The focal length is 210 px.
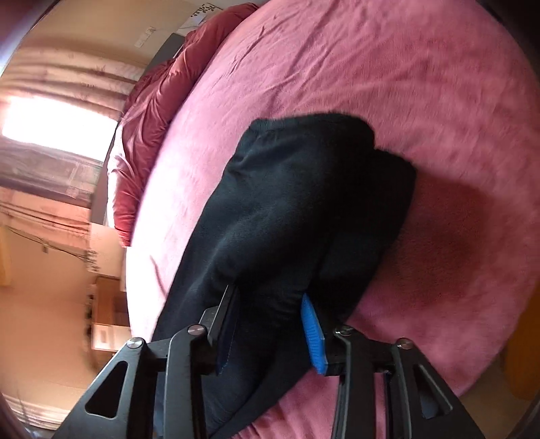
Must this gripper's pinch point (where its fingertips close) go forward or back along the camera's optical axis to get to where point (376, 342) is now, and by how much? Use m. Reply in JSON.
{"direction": "back", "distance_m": 0.059}

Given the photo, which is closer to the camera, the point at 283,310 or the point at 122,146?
the point at 283,310

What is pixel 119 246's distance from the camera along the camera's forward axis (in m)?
1.735

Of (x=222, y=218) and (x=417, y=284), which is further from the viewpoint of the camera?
(x=222, y=218)

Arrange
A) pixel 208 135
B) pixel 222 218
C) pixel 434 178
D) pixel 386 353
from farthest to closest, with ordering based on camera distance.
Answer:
pixel 208 135 > pixel 222 218 > pixel 434 178 > pixel 386 353

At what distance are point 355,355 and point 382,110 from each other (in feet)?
0.498

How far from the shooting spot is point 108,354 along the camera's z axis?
1.148 metres

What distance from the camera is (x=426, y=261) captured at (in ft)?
0.280

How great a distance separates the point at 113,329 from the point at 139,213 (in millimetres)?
1353

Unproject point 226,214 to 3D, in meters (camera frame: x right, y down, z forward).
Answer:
(-0.033, -0.018, 0.170)

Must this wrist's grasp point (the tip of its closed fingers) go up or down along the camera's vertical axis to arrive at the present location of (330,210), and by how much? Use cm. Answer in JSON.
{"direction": "up", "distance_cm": 5.1}

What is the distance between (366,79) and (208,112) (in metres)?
0.353

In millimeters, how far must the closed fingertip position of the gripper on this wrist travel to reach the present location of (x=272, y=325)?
23

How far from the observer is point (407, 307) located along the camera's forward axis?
0.088 meters

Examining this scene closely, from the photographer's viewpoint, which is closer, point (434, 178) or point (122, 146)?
point (434, 178)

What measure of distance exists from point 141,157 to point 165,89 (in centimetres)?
39.6

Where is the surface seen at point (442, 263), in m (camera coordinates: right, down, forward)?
(0.089, 0.014, 0.078)

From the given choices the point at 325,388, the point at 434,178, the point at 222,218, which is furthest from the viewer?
the point at 222,218

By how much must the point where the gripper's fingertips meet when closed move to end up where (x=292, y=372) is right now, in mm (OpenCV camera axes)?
(17, 63, 1)

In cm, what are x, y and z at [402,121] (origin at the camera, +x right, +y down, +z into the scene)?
(9.0, -7.7, 10.2)

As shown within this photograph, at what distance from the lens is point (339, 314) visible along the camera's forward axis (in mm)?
115

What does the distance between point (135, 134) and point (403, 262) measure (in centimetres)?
127.5

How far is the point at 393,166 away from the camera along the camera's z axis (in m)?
0.105

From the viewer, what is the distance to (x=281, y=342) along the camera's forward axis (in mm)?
135

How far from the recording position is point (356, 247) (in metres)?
0.113

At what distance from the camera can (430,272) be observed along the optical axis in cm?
8.2

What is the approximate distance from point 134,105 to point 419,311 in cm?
172.7
